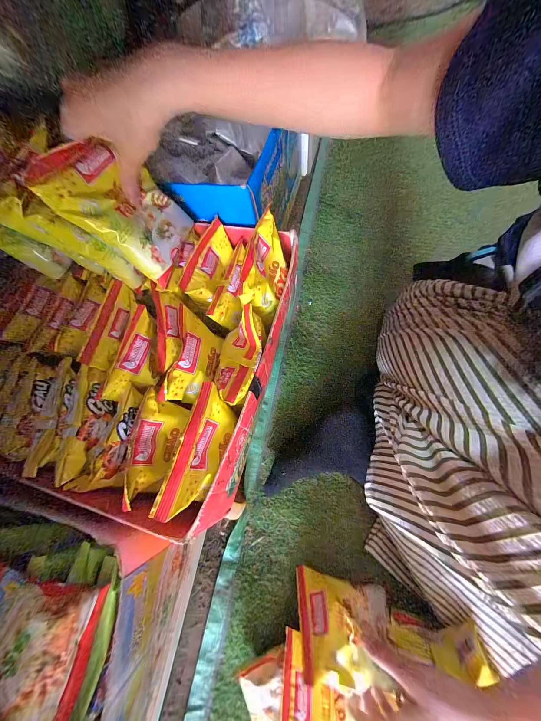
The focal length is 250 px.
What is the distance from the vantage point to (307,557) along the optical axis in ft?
1.353

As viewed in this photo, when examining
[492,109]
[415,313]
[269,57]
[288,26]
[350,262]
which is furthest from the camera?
[350,262]

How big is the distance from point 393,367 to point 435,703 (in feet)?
1.051

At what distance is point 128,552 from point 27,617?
0.068 meters

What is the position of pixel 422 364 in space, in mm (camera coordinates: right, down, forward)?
(154, 4, 253)

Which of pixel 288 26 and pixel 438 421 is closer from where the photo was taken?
pixel 438 421

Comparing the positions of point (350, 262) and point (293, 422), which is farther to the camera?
point (350, 262)

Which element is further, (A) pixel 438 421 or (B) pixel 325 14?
(B) pixel 325 14

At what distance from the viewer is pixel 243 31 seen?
36.3 centimetres

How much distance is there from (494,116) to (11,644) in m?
0.513

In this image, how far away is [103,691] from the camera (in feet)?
0.670

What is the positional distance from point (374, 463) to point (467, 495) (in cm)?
20.1

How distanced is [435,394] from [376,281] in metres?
0.434

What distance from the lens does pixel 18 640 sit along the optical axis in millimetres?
177

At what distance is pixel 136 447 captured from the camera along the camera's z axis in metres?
0.249

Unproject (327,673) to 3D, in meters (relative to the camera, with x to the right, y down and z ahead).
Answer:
(0.068, 0.375, 0.299)

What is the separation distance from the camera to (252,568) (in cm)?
41.1

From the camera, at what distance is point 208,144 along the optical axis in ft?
1.209

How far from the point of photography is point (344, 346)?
52.6cm

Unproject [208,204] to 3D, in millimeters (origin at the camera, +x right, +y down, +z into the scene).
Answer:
(-82, -206, 329)

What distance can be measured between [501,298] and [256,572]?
0.510 meters

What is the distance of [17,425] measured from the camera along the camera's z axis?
28.2cm

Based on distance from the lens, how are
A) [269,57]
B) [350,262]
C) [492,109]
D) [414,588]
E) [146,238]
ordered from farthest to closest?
[350,262]
[414,588]
[146,238]
[269,57]
[492,109]
